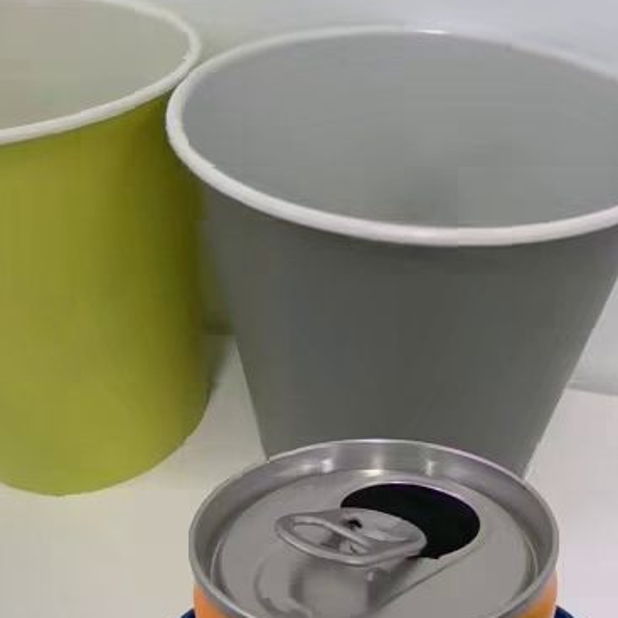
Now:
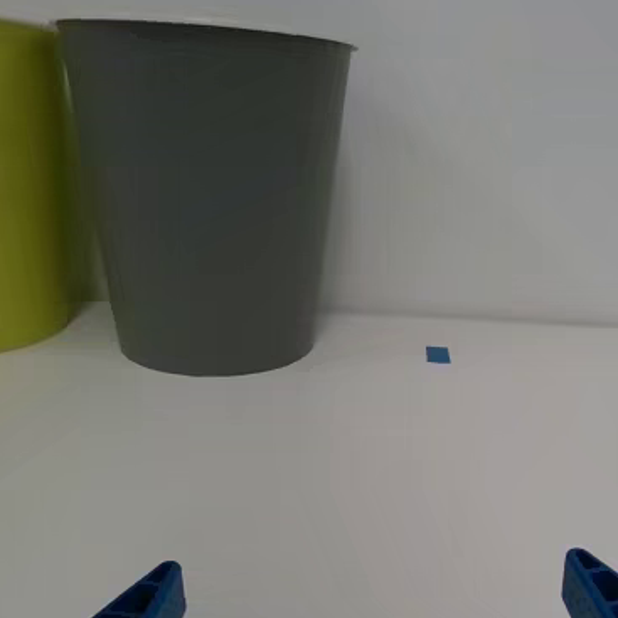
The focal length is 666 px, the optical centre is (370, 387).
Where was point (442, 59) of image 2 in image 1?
out of view
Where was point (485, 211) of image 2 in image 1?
out of view
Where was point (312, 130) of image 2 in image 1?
[587, 318]
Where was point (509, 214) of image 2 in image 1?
out of view
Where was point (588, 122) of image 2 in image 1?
out of view
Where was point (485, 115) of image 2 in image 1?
out of view
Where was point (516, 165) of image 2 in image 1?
out of view
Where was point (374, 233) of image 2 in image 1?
out of view
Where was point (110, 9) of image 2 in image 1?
out of view
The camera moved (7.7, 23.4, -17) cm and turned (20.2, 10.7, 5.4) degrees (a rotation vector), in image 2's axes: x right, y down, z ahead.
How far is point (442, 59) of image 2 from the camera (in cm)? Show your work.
Match in image 1: out of view, so can't triangulate
Estimated depth ≈ 55.7 cm
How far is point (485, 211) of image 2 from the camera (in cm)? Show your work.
Match in image 1: out of view, so can't triangulate
Estimated depth ≈ 61.3 cm
